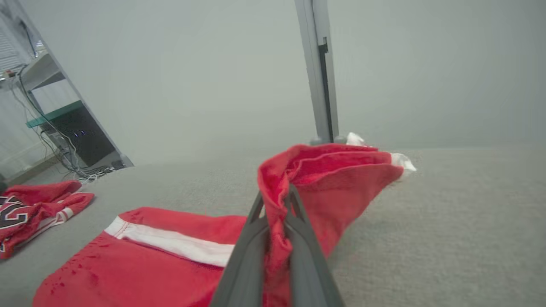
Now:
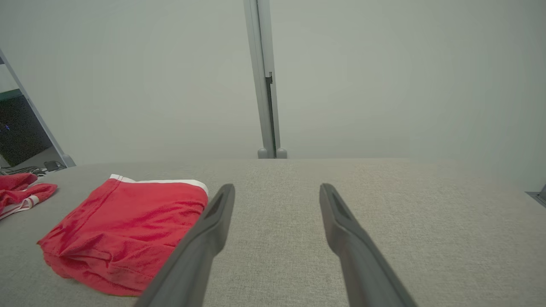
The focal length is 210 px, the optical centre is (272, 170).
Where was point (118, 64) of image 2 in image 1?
[155, 56]
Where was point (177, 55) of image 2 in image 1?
[212, 35]
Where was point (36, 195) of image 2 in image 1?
[70, 207]
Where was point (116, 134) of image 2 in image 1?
[163, 132]
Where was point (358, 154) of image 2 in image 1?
[450, 137]
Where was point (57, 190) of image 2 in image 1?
[93, 199]
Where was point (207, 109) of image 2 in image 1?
[249, 95]
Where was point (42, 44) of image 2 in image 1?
[85, 47]
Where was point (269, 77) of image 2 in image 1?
[324, 45]
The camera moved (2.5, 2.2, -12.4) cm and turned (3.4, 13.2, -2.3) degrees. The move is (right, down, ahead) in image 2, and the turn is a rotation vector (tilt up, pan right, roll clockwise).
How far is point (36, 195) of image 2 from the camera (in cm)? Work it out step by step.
Match in image 1: (70, 207)
Lens distortion: too large to triangulate
Depth by eye ≈ 39.6 cm
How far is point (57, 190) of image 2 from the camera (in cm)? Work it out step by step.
Match in image 1: (93, 199)
Lens distortion: too large to triangulate
Depth by eye ≈ 43.8 cm
